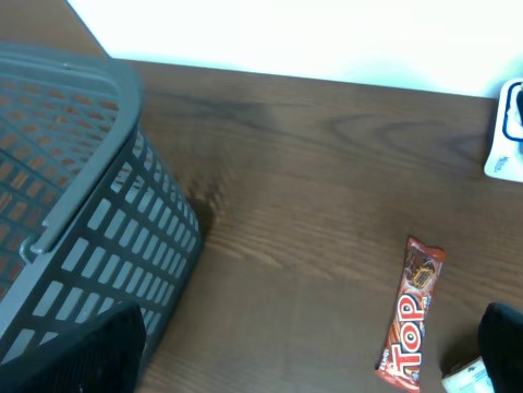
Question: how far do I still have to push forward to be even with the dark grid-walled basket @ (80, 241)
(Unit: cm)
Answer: 16.3 cm.

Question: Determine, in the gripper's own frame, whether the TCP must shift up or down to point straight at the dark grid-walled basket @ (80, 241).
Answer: Down.

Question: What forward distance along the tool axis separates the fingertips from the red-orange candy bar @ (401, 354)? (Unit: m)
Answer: 0.220 m.

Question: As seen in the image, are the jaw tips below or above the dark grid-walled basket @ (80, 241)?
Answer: Below.

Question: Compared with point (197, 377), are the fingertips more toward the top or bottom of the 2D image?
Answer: Top.

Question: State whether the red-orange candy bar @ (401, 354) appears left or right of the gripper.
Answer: Right.

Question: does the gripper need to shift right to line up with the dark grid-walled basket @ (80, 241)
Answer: No.

